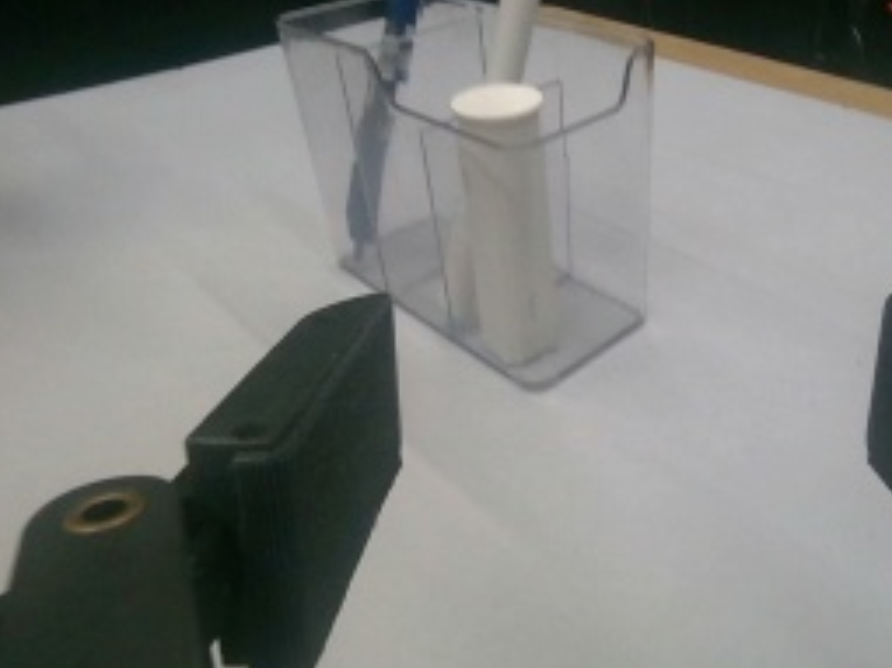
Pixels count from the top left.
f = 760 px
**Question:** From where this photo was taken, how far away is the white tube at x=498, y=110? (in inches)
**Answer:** The white tube at x=498, y=110 sits about 8 in away.

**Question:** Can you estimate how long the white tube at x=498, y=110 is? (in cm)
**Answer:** 9 cm or so.

